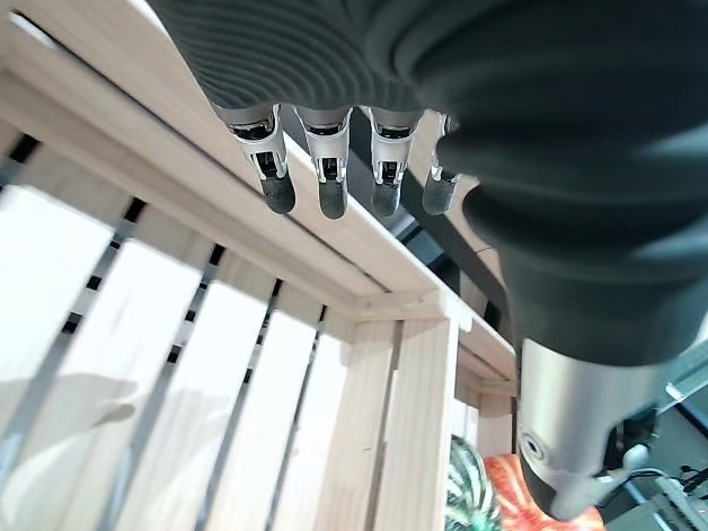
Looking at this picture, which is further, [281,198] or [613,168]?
[281,198]

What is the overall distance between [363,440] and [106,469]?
0.251m

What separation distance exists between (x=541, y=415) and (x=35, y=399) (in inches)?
13.07

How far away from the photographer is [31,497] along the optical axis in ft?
0.796

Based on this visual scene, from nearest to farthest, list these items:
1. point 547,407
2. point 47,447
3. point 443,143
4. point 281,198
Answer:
1. point 443,143
2. point 547,407
3. point 281,198
4. point 47,447

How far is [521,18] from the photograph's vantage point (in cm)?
4.4

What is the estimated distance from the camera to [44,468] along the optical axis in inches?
9.92

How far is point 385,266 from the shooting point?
1.284 ft

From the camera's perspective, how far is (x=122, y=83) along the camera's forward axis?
249mm

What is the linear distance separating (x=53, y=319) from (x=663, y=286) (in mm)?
357

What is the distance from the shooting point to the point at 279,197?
149mm

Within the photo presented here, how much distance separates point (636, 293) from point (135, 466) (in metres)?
0.365

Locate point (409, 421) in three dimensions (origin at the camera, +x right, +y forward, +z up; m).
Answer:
(0.063, 0.387, -0.175)

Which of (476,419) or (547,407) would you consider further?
(476,419)

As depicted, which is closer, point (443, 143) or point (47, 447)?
point (443, 143)

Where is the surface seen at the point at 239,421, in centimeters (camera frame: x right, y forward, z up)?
(-11.9, 36.6, -16.4)

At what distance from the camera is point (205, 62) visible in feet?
0.232

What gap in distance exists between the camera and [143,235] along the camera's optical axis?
33.3 cm

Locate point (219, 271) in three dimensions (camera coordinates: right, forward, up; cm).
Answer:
(-14.2, 37.9, -0.7)

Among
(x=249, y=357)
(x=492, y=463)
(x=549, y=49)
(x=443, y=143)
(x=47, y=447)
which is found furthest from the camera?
(x=492, y=463)

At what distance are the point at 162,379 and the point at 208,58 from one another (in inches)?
12.83

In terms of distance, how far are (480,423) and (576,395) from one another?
0.765 metres

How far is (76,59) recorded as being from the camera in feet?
0.776
